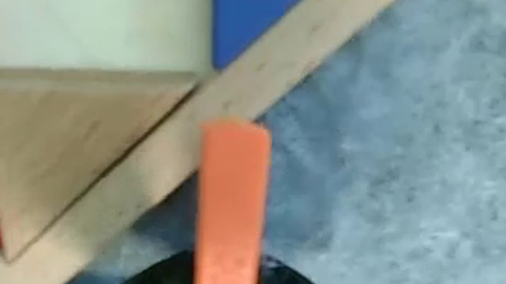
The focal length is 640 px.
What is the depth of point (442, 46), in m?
0.11
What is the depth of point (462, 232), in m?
0.12
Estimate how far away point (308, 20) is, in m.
0.10
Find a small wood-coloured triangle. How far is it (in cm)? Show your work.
Location: (75, 137)
Edges: (7, 70), (104, 170)
Apparent size = sqrt((104 - 7)^2 + (170 - 70)^2) = 139 px
Actual size: about 2.2 cm
Depth = focal length * actual size / apparent size = 640 * 2.2 / 139 = 10.1 cm
